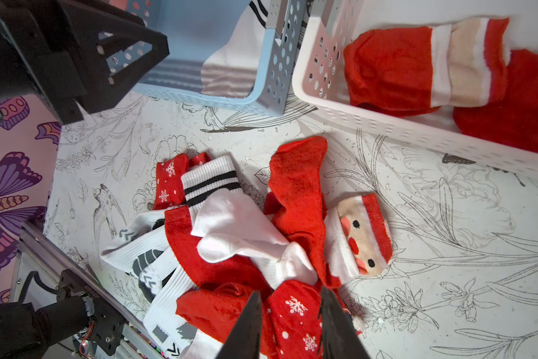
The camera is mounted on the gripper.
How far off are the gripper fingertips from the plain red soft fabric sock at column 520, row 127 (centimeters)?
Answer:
approx. 23.5 centimeters
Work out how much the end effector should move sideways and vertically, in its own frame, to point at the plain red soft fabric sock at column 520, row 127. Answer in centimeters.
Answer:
right: 19.6 centimeters, up: 4.7 centimeters
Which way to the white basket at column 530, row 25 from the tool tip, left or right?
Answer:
right
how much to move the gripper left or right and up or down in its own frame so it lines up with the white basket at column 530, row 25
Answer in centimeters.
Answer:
right: 21.4 centimeters, up: 12.2 centimeters
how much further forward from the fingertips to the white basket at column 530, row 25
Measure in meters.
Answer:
approx. 0.167 meters
